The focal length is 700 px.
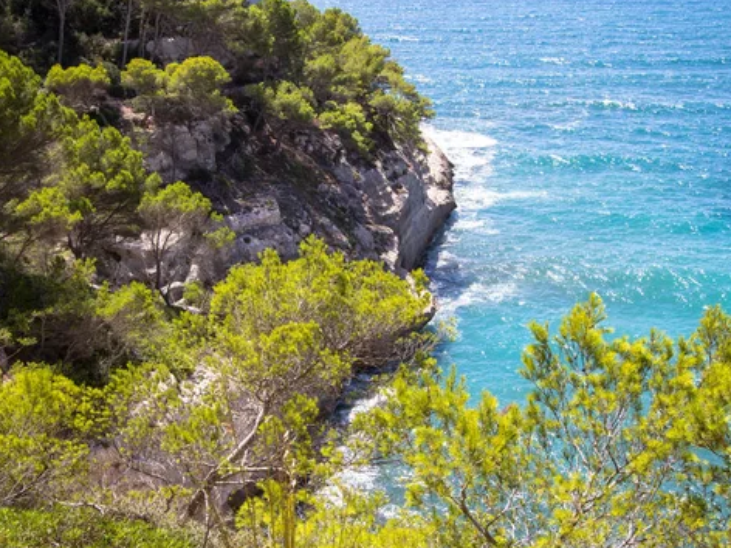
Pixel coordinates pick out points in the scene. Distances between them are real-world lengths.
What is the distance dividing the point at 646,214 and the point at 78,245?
34704 millimetres

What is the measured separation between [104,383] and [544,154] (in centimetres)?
4366

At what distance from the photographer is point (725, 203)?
45.5 metres

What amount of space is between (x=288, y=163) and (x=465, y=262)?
11283 mm

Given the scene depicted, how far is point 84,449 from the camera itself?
12.2m

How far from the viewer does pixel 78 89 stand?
3019cm

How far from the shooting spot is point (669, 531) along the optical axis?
29.5 feet

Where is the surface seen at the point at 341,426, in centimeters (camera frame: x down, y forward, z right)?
(557, 2542, -88)

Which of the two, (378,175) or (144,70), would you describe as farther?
(378,175)

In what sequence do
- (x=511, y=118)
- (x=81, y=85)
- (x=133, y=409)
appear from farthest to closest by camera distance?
1. (x=511, y=118)
2. (x=81, y=85)
3. (x=133, y=409)

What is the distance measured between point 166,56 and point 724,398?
3681 cm

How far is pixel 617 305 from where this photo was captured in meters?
34.4

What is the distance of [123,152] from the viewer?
22963 mm

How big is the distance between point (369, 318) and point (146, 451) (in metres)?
5.53

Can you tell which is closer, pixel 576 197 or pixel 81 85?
pixel 81 85

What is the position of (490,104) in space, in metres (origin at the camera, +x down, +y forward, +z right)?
(-16.66, 68.60, 12.25)

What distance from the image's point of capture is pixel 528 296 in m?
35.4

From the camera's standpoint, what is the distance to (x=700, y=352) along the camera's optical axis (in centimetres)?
994

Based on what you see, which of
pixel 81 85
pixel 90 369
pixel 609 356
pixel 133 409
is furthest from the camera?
pixel 81 85

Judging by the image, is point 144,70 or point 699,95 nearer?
point 144,70

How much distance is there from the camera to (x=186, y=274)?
2781cm

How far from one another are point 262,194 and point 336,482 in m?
23.9

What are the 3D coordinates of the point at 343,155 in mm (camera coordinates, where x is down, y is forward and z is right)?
(-6992, 41227, -1324)
